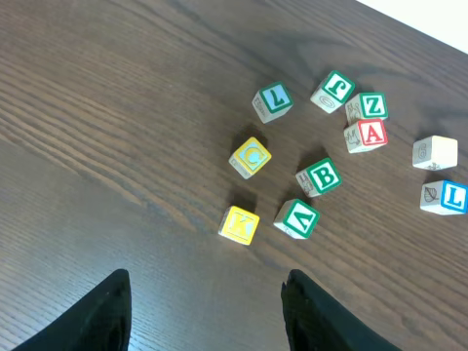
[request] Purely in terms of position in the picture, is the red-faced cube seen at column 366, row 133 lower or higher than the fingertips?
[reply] higher
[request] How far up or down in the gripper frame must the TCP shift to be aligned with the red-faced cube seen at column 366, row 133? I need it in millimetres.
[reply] 36 mm down
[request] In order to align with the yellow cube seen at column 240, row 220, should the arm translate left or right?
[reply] right
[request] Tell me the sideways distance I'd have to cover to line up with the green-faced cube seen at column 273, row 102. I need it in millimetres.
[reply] 72 mm to the right
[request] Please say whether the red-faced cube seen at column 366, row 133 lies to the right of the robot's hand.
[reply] yes
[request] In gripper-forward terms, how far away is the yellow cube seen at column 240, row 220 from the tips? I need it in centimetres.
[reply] 18.8 cm
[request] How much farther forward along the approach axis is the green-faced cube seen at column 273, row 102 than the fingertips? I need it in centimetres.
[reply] 26.3 cm
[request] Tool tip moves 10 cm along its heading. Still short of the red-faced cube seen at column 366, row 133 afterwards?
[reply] yes
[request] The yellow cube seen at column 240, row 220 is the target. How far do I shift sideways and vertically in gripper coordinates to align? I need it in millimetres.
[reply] 34 mm to the right / 103 mm down
